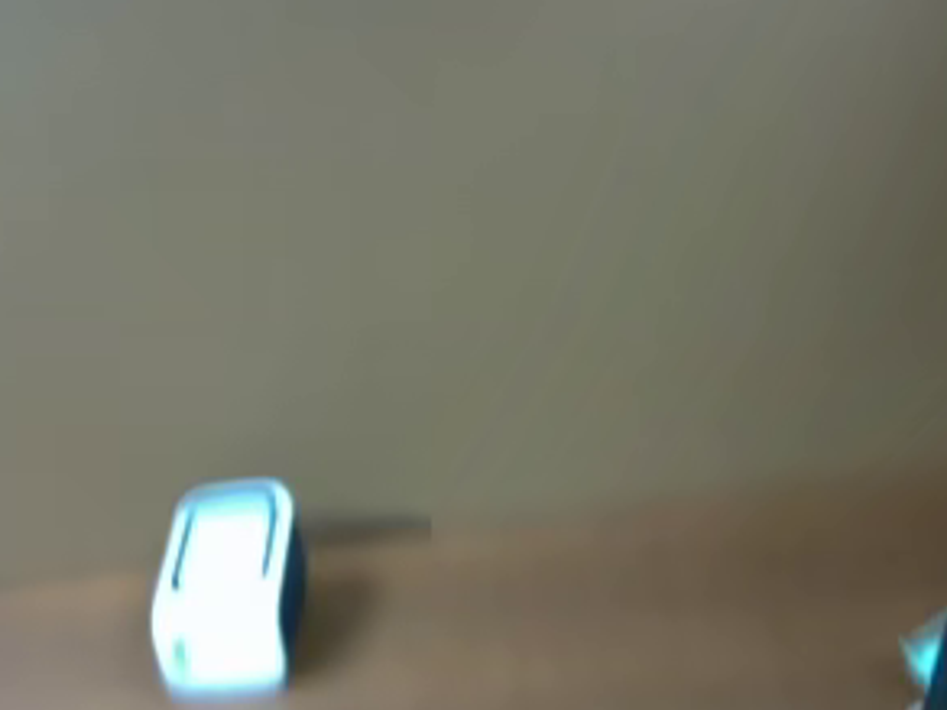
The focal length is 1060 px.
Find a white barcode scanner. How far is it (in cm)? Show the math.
Pixel: (225, 607)
Endpoints: (228, 481), (228, 692)
Span in pixels = 692 - 481 = 211 px
Real span ≈ 14.7 cm
Distance from the camera = focal length · real span / span in pixels = 1060 · 14.7 / 211 = 73.8 cm
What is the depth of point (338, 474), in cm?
81.9
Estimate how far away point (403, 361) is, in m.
0.779
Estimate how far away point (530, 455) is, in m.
0.801
